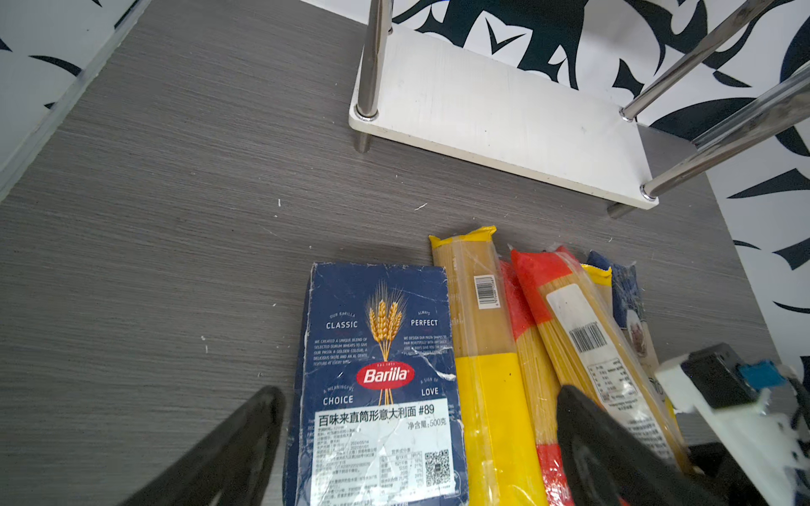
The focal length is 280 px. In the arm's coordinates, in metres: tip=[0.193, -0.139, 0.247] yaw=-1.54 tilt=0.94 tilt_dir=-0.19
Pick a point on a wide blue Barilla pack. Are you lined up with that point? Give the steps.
Wide blue Barilla pack: pixel (380, 372)
Where the gripper would land if it went straight down: (356, 392)
Error right in the picture: about 0.020 m
Error up in the picture: about 0.014 m
Picture right, in the arm's axes = (cos(yaw), sin(yaw)) = (cos(-1.54), sin(-1.54)) = (0.031, -1.000)
Picture up, in the arm's axes = (-sin(yaw), cos(yaw)) = (1.000, 0.031)
Move = error right * picture right + error up * picture up = 0.020 * (0.031, -1.000) + 0.014 * (1.000, 0.031) = (0.015, -0.020) m
Target = tip + move = (0.193, -0.139) + (0.015, -0.020) = (0.208, -0.159) m
Length of the move = sqrt(0.015^2 + (-0.020)^2) = 0.025 m
Lined up (within 0.02 m)? 0.025 >= 0.02, so no
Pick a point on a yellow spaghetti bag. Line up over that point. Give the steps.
Yellow spaghetti bag: pixel (487, 351)
Where the gripper would land if it went straight down: (356, 392)
Error right in the picture: about 0.138 m
Error up in the picture: about 0.036 m
Picture right, in the arm's axes = (cos(yaw), sin(yaw)) = (cos(-1.54), sin(-1.54)) = (0.031, -1.000)
Picture up, in the arm's axes = (-sin(yaw), cos(yaw)) = (1.000, 0.031)
Move = error right * picture right + error up * picture up = 0.138 * (0.031, -1.000) + 0.036 * (1.000, 0.031) = (0.040, -0.137) m
Target = tip + move = (0.193, -0.139) + (0.040, -0.137) = (0.233, -0.276) m
Length of the move = sqrt(0.040^2 + (-0.137)^2) = 0.143 m
Lined up already (within 0.02 m)? 0.143 >= 0.02, so no
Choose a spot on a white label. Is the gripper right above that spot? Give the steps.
White label: pixel (579, 325)
Where the gripper would land if it went straight down: (356, 392)
Error right in the picture: about 0.217 m
Error up in the picture: about 0.056 m
Picture right, in the arm's axes = (cos(yaw), sin(yaw)) = (cos(-1.54), sin(-1.54)) = (0.031, -1.000)
Picture up, in the arm's axes = (-sin(yaw), cos(yaw)) = (1.000, 0.031)
Move = error right * picture right + error up * picture up = 0.217 * (0.031, -1.000) + 0.056 * (1.000, 0.031) = (0.063, -0.215) m
Target = tip + move = (0.193, -0.139) + (0.063, -0.215) = (0.256, -0.354) m
Length of the move = sqrt(0.063^2 + (-0.215)^2) = 0.224 m
Lined up (within 0.02 m)? 0.224 >= 0.02, so no
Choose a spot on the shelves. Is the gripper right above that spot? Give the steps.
Shelves: pixel (504, 113)
Where the gripper would land if it went straight down: (356, 392)
Error right in the picture: about 0.197 m
Error up in the picture: about 0.364 m
Picture right, in the arm's axes = (cos(yaw), sin(yaw)) = (cos(-1.54), sin(-1.54)) = (0.031, -1.000)
Picture up, in the arm's axes = (-sin(yaw), cos(yaw)) = (1.000, 0.031)
Move = error right * picture right + error up * picture up = 0.197 * (0.031, -1.000) + 0.364 * (1.000, 0.031) = (0.370, -0.186) m
Target = tip + move = (0.193, -0.139) + (0.370, -0.186) = (0.563, -0.325) m
Length of the move = sqrt(0.370^2 + (-0.186)^2) = 0.414 m
Lined up (within 0.02 m)? 0.414 >= 0.02, so no
